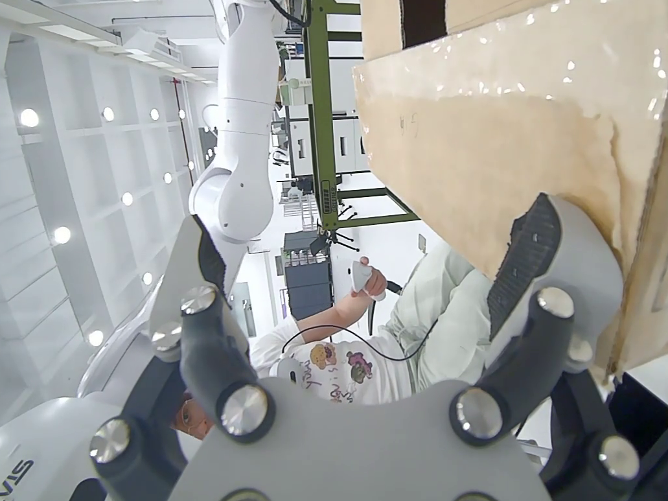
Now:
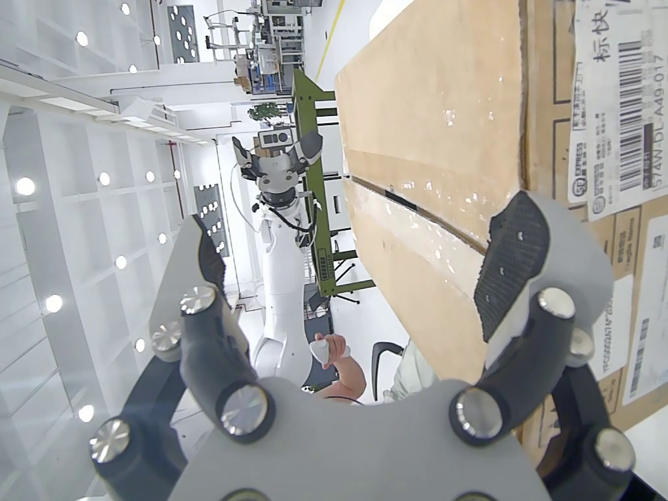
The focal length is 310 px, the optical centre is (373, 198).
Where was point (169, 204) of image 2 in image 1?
[174, 144]
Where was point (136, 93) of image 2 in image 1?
[139, 23]
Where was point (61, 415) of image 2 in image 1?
[72, 339]
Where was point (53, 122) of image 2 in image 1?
[55, 52]
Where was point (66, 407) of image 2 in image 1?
[76, 332]
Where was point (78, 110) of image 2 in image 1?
[79, 40]
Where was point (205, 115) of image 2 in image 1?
[210, 51]
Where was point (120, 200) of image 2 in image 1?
[125, 137]
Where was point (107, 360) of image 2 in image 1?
[116, 291]
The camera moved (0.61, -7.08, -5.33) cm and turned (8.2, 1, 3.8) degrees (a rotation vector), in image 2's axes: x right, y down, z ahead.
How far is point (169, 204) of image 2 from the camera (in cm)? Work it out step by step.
Same point in image 1: (174, 144)
Lens distortion: small
With the camera's turn undone = (174, 144) rotated by (-8.2, -1, -3.8) degrees = (167, 202)
Shift in x = 167 - 169 = -2 px, too small to triangulate
Depth ≈ 661.6 cm
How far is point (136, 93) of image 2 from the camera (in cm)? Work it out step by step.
Same point in image 1: (139, 23)
Lens distortion: too large to triangulate
Depth ≈ 514.7 cm
